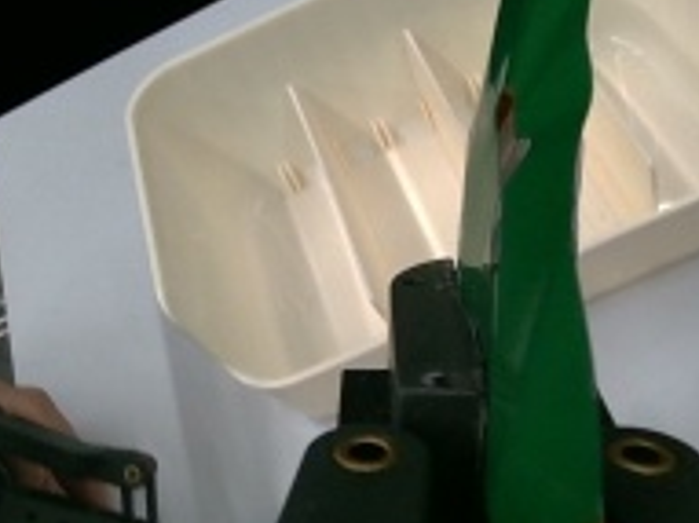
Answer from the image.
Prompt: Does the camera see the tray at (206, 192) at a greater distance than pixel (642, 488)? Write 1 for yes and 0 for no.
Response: 1

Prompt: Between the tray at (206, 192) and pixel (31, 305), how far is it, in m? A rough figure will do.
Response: 0.13 m

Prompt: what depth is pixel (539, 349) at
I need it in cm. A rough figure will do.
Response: 7 cm

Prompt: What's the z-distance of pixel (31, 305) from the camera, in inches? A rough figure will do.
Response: 16 in

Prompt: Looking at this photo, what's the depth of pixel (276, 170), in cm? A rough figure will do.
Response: 39 cm

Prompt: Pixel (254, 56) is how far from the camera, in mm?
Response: 340 mm

